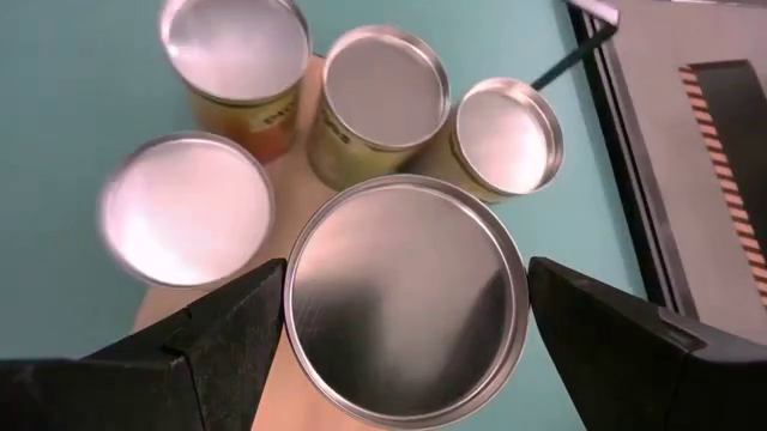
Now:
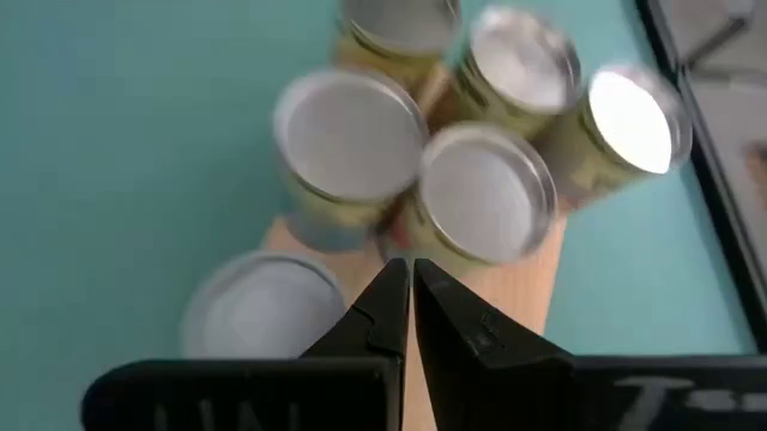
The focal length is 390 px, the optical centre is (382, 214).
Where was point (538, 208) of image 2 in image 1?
hidden
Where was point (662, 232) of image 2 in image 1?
[569, 220]
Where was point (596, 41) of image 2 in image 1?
[509, 22]
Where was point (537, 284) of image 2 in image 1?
hidden
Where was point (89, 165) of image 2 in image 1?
out of view
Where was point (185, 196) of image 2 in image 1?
[74, 249]
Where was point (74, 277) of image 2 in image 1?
out of view
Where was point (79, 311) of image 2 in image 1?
out of view
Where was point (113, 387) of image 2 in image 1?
on the gripper
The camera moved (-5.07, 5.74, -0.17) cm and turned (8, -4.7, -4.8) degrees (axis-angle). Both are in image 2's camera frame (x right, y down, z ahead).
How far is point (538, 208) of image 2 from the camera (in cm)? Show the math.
In image 1: hidden, so can't triangulate
Depth ≈ 17.4 cm
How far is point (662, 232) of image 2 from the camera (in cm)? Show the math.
In image 1: (569, 220)
Lens distortion: small
Without the rotation = (569, 220) rotated by (-8, 4.7, 4.8) degrees = (610, 295)
Shift in y = 295 - 232 = 63 px
Pixels from centre = 295 - 214 = 81 px
Depth = (focal length * move down - pixels from centre * move ahead) / shift = (390 * 5.74 - 81 * (-0.17)) / 63 = (2238.6 - (-13.77)) / 63 = 2252.37 / 63 = 35.8 cm
